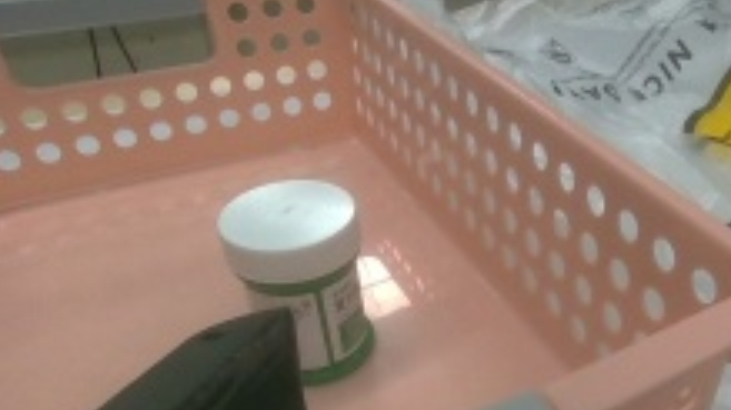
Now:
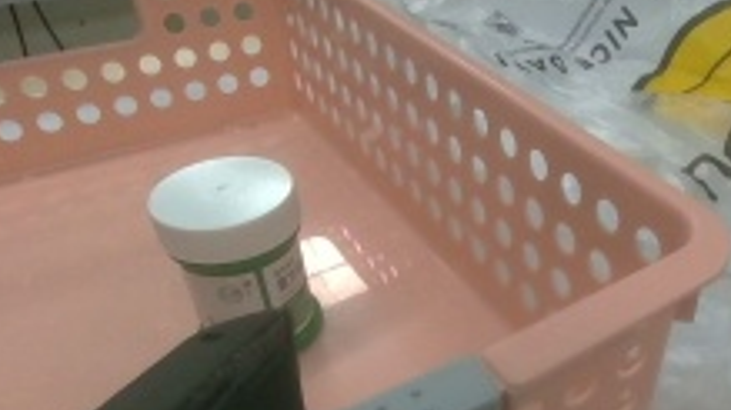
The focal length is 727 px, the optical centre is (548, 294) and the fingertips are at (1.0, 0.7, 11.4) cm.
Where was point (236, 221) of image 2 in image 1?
[300, 243]
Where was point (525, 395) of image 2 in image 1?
out of view
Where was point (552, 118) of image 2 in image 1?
[609, 153]
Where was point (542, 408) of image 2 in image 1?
out of view
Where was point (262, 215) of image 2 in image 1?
[325, 237]
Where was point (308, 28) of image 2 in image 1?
[372, 55]
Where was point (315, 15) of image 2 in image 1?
[380, 43]
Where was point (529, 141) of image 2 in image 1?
[586, 176]
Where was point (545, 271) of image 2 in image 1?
[598, 306]
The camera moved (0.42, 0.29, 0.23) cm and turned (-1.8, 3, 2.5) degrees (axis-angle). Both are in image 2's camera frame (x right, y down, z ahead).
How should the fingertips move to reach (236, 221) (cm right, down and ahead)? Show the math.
Same point in image 1: (300, 243)
Lens distortion: small, but the parallax is too slight for a reliable depth
Depth by eye ≈ 19.7 cm
Right of the camera = (x - centre x) × depth / focal length = (236 - 548) × 19.7 / 727 = -8.5 cm
Down from the camera = (y - centre y) × depth / focal length = (221 - 294) × 19.7 / 727 = -2.0 cm
Offset = (right, down, depth) - fingertips = (-8.5, -2.0, 19.7) - (1.0, 0.7, 11.4) = (-9.5, -2.7, 8.3) cm
Would the fingertips close on that exact spot? no
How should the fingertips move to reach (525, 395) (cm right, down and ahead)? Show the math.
Same point in image 1: out of view, so can't triangulate
Depth by eye ≈ 12.2 cm
Right of the camera = (x - centre x) × depth / focal length = (525 - 548) × 12.2 / 727 = -0.4 cm
Down from the camera = (y - centre y) × depth / focal length = (395 - 294) × 12.2 / 727 = 1.7 cm
Offset = (right, down, depth) - fingertips = (-0.4, 1.7, 12.2) - (1.0, 0.7, 11.4) = (-1.4, 1.0, 0.8) cm
Would the fingertips close on that exact spot? maybe
